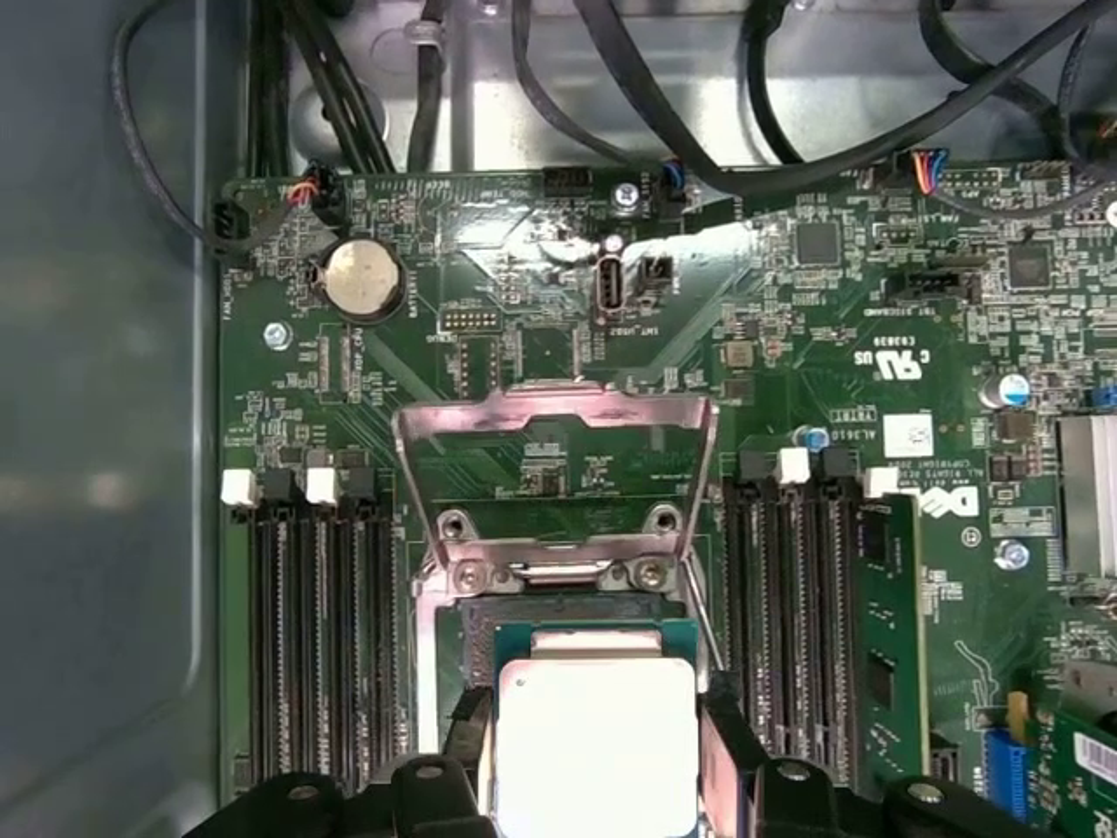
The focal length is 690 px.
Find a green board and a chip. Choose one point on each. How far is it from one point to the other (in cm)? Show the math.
Green board: pixel (770, 318), depth ≈ 18.8 cm
Chip: pixel (1030, 261), depth ≈ 18.8 cm
Offset in the image plane ≈ 7.4 cm
Depth offset = 18.8 - 18.8 = 0.0 cm
Straight-line distance = √(offset in the image plane² + depth offset²) = √(7.4² + 0.0²) = 7.4 cm
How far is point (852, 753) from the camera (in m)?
0.18
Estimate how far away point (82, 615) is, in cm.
13.4
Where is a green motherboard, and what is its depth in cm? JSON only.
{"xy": [856, 330], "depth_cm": 18.8}
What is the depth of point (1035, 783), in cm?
16.8
